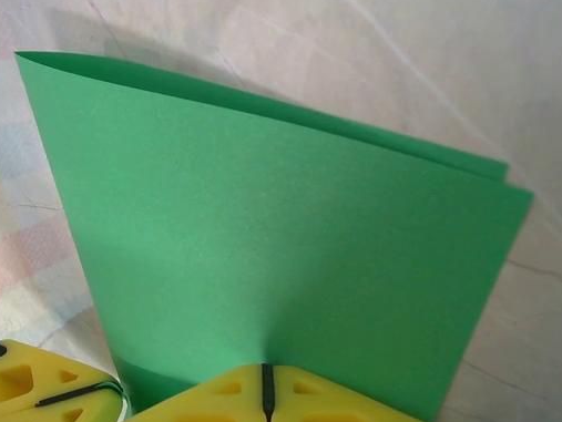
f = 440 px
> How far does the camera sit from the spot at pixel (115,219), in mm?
approx. 102 millimetres
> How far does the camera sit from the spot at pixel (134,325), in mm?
approx. 123 millimetres
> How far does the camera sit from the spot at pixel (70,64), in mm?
approx. 88 millimetres
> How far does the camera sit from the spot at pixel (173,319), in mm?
approx. 107 millimetres
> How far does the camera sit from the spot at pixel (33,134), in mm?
approx. 123 millimetres
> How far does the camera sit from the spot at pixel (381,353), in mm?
approx. 69 millimetres
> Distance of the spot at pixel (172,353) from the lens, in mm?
approx. 116 millimetres
